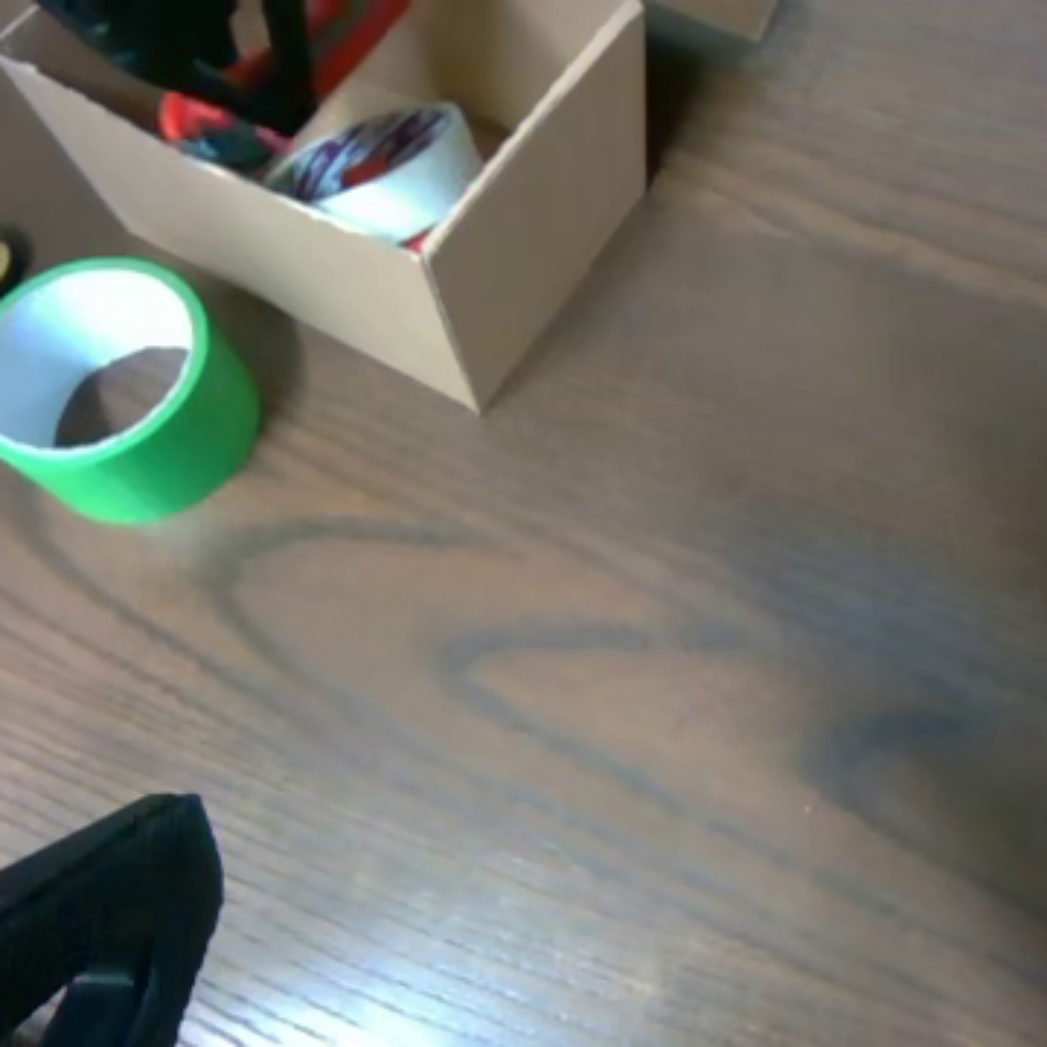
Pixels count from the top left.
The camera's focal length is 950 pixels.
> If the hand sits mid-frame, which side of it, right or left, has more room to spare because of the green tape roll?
Right
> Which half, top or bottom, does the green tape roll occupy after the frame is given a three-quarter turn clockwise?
Bottom
